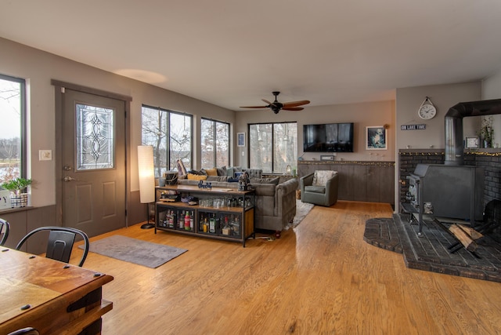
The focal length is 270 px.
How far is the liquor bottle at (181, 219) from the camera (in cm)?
421.1
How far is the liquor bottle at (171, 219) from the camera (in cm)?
430.1
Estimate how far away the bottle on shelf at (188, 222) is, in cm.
413.5
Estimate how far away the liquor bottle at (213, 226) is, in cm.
395.4
